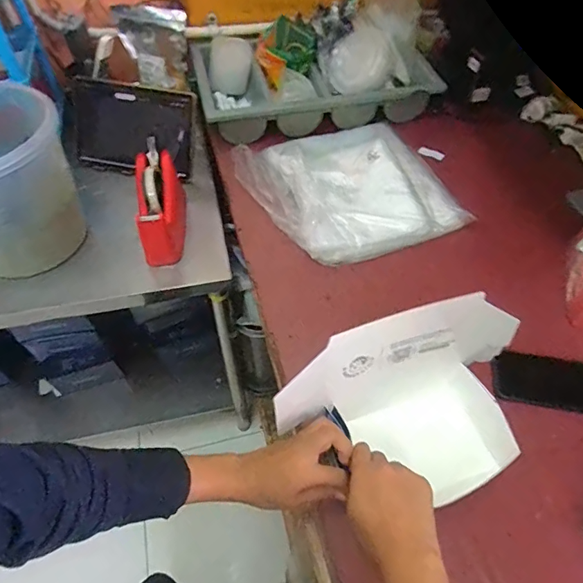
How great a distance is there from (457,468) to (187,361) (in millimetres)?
987

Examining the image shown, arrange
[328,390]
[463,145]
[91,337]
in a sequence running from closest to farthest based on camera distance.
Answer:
[328,390] → [463,145] → [91,337]

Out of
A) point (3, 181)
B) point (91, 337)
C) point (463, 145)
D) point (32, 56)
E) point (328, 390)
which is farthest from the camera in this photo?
point (91, 337)

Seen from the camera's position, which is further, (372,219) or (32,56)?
(32,56)

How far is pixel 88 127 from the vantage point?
95.9 cm

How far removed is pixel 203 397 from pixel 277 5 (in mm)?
1060

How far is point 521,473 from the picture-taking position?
57.3cm

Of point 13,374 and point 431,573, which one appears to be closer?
point 431,573

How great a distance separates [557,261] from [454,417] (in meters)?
0.430

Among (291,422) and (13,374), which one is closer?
(291,422)

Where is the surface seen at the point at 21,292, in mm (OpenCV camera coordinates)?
(-479, 2, 809)

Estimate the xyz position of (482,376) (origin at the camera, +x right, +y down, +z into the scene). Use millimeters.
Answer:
(266, 118, 635)

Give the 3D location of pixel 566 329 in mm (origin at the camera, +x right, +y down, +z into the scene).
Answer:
(427, 59, 709)

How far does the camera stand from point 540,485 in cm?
56.5

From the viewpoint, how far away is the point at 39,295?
2.630ft

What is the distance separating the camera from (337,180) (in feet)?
2.806

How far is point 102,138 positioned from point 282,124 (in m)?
0.394

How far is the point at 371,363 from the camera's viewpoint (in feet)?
1.615

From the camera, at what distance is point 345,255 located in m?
0.767

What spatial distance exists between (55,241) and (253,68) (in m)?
0.565

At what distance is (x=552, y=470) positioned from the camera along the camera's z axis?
0.572 meters

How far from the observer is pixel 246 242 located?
806mm

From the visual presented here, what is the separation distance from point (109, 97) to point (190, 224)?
0.322 meters
